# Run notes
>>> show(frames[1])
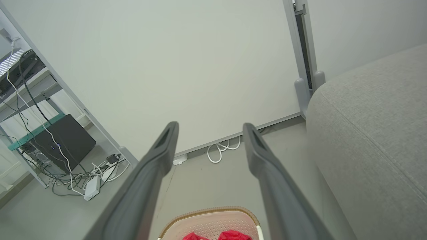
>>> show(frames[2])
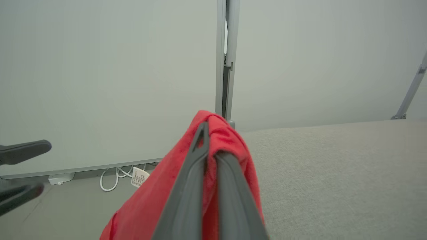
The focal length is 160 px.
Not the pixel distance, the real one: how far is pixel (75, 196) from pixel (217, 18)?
The distance from pixel (75, 196) to pixel (217, 18) is 0.909 metres.
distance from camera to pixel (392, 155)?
From where the picture was taken, pixel (392, 155) is about 0.330 metres away.
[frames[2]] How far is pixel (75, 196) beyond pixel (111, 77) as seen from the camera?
The distance from the camera to pixel (75, 196) minus the distance to pixel (111, 77) comes out to 0.087 metres.
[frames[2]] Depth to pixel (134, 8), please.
Pixel (134, 8) has a depth from the camera of 0.504 metres.
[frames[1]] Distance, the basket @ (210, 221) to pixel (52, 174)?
Going straight from the basket @ (210, 221) to pixel (52, 174) covers 1.904 metres.
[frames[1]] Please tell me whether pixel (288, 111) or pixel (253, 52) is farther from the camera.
Between pixel (288, 111) and pixel (253, 52), the greater distance from the camera belongs to pixel (288, 111).
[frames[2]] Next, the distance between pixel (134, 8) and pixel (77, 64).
Going straight from pixel (134, 8) to pixel (77, 64) covers 0.267 metres.
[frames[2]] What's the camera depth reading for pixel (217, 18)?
The z-distance from the camera to pixel (217, 18) is 0.567 metres.
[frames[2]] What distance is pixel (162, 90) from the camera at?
In camera coordinates, pixel (162, 90) has a depth of 0.636 metres.
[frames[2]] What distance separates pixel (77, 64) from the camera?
From the look of it, pixel (77, 64) is 0.536 metres from the camera.
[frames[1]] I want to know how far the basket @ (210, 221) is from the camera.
The basket @ (210, 221) is at a depth of 0.484 metres.
